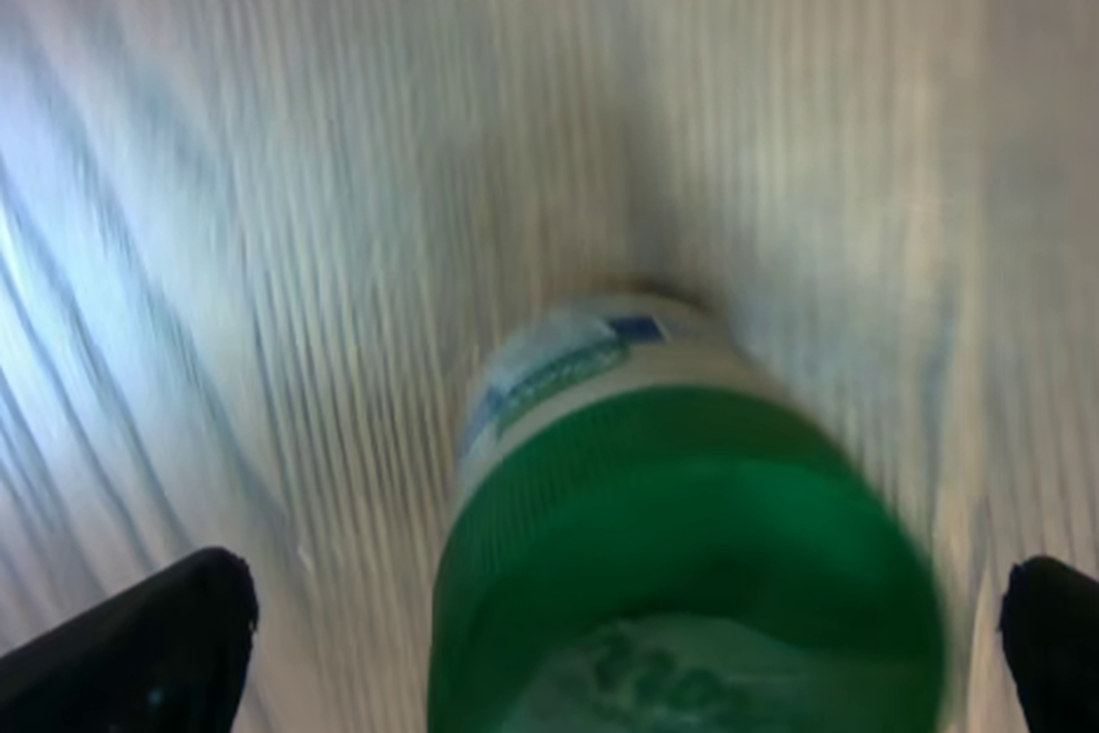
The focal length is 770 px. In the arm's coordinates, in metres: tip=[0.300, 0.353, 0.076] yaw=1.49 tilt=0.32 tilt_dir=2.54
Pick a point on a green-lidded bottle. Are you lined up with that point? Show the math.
Green-lidded bottle: at (686, 595)
Going straight down, the gripper lands at: (644, 593)
Error right in the image ≈ 0.005 m
Error up in the image ≈ 0.002 m
Image right, in the arm's axes = (cos(yaw), sin(yaw)) = (cos(1.49), sin(1.49)) = (0.081, 0.997)
Image up, in the arm's axes = (-sin(yaw), cos(yaw)) = (-0.997, 0.081)
Move = error right × image right + error up × image up = 0.005 × (0.081, 0.997) + 0.002 × (-0.997, 0.081) = (-0.002, 0.005) m
Goal = tip + move = (0.300, 0.353) + (-0.002, 0.005) = (0.298, 0.358) m
Distance to move = √((-0.002)² + 0.005²) = 0.005 m
Lined up (within 0.02 m)? 0.005 < 0.02, so yes
